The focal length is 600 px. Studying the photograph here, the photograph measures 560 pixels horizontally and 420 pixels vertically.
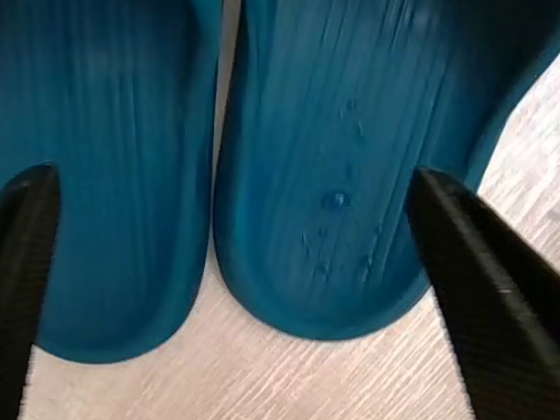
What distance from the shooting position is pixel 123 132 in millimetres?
211

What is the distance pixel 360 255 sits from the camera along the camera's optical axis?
0.240 meters

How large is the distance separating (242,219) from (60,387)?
128 mm

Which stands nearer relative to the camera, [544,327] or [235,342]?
[544,327]

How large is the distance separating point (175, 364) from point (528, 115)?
0.180 metres

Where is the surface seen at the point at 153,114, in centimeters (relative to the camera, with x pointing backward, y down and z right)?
(-21.1, -3.4, -4.6)

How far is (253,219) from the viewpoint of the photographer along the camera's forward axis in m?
0.231

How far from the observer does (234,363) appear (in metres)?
0.271

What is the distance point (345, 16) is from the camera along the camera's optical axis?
8.25 inches

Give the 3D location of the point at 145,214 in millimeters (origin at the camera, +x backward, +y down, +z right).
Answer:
(-224, 2, -52)

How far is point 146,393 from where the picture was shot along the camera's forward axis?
0.274m

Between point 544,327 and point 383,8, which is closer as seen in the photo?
point 544,327

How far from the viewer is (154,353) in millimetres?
267

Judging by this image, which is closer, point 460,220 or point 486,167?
point 460,220

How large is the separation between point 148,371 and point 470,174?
0.161 metres

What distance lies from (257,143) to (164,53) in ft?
0.154

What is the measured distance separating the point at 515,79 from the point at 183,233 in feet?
0.413

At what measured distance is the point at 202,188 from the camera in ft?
0.739

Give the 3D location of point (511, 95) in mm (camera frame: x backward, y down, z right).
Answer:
(-209, -38, 75)

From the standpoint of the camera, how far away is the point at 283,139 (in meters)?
0.223

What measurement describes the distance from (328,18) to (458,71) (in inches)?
1.92
